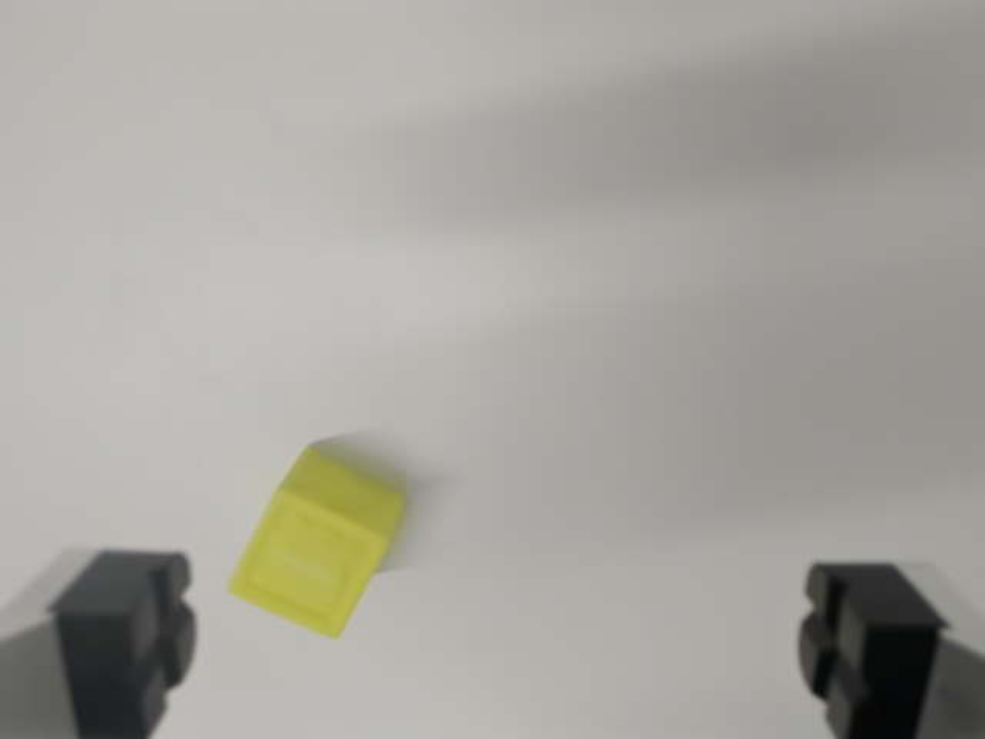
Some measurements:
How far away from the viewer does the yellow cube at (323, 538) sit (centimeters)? about 33.9 cm
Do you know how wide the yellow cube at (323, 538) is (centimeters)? about 5.4 cm
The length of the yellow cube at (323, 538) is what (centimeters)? about 7.9 cm
